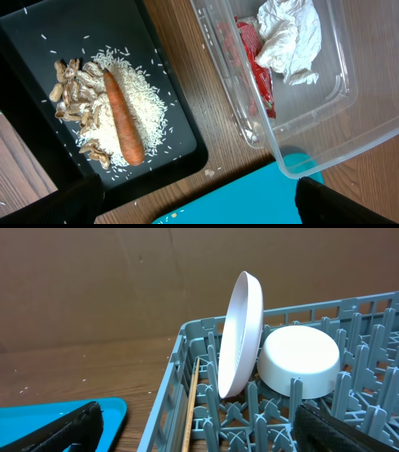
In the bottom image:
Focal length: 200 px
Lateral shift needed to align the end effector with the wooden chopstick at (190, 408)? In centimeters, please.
Left by 1.2 cm.
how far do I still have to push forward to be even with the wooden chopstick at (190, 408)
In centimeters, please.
16.4 cm.
